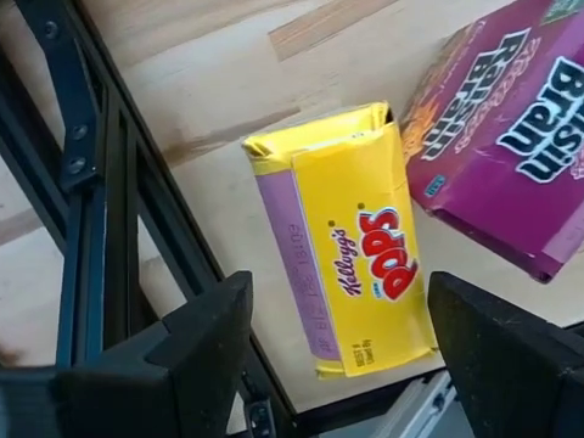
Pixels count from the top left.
Does the camera see point (133,169) from a shorter distance than point (38,235)? Return a boolean.
True
Relative to the camera, is point (351,364) farther off than point (157,260)? Return a boolean.
False
Checking: how far is point (329,263) from my camera right now? Give it in m. A rough figure will do. Answer in a sentence.
It's 0.11 metres away.
Along the viewing direction, how far away is point (164,353)? Give it in m. A rough figure will do. Tell me briefly.
Estimated at 0.06 metres.
In three-dimensional space, how far apart are point (164,353) and point (157,260)? Give it in m. A rough figure will do. Tell me briefly.
Roughly 0.21 metres.
Tell me the distance between point (37,151) and point (133,169). Give it in m. A rough figure will do. Tell me briefly.
0.07 metres
